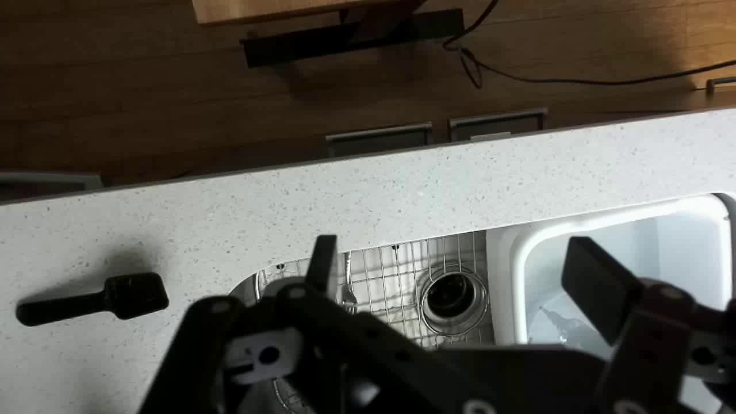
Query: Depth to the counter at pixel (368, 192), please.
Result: 17.8 inches
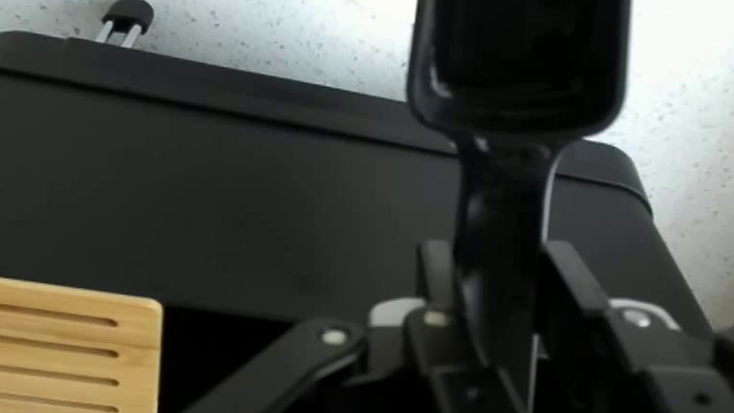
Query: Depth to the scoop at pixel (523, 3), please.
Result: 5.5 inches
